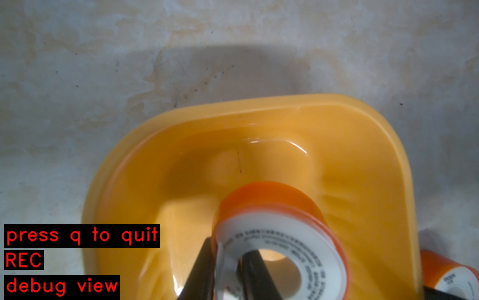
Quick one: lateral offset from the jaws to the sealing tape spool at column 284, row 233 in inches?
right by 0.9 inches
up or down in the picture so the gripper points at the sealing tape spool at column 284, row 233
up
